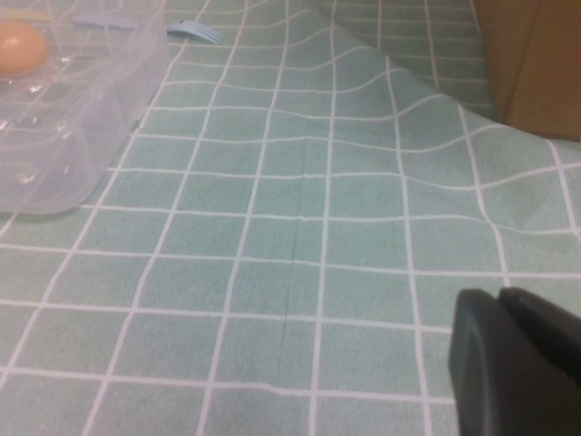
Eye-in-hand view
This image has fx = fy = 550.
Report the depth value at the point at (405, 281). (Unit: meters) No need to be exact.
0.29 meters
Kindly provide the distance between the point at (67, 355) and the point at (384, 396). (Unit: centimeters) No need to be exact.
15 centimeters
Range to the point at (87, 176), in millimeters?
345 millimeters
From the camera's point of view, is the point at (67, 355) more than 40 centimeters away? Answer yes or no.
no
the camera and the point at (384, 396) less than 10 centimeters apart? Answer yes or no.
no
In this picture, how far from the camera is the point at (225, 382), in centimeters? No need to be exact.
25 centimeters
